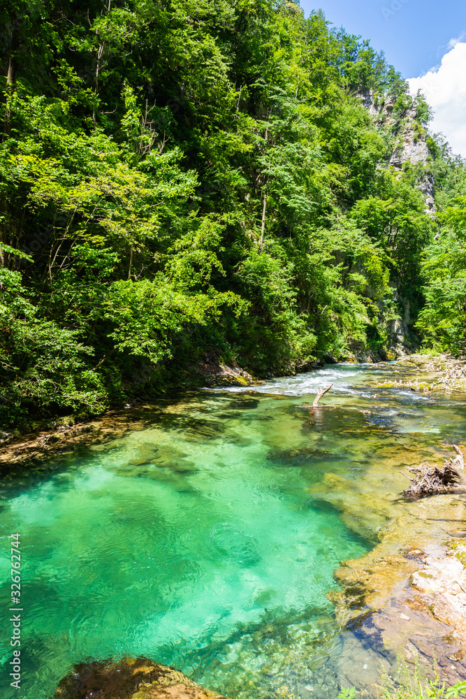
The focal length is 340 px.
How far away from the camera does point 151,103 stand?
15.5 meters

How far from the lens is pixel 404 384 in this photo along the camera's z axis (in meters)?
15.5

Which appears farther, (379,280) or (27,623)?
(379,280)

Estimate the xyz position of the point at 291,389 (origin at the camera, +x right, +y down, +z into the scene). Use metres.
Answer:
(2.44, 1.67, 13.91)

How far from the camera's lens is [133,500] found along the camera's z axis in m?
4.97

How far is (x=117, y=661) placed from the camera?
252 centimetres

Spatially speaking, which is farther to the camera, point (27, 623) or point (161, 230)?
point (161, 230)

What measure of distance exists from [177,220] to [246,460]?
9.01 metres

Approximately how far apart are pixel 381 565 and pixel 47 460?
5.59 metres

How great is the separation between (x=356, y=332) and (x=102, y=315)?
25.5m

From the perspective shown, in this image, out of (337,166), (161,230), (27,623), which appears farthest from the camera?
(337,166)

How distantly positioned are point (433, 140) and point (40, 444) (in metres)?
80.0

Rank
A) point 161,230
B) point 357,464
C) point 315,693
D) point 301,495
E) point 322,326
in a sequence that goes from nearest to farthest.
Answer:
point 315,693 → point 301,495 → point 357,464 → point 161,230 → point 322,326

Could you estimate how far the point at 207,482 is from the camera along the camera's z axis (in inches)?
221

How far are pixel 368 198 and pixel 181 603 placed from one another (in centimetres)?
3937

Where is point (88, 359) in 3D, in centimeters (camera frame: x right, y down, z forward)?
(-383, 27, 888)

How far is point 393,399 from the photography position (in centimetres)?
1230

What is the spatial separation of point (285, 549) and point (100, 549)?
2166 millimetres

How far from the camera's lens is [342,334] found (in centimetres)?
2791

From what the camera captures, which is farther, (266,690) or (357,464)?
(357,464)

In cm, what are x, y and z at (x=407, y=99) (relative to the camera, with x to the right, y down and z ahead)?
(2985, -4268, 5728)

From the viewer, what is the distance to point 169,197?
35.8 ft

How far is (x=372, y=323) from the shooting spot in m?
33.8
